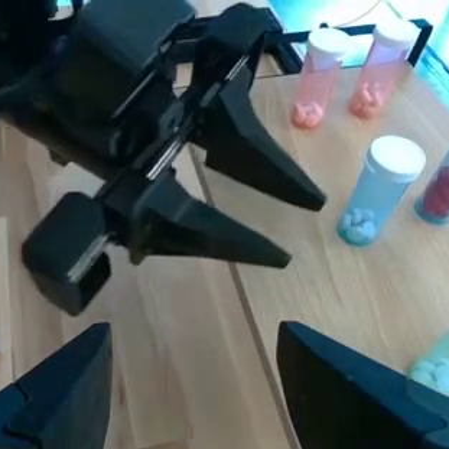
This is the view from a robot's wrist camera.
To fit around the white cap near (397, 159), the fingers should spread 2.6 centimeters.
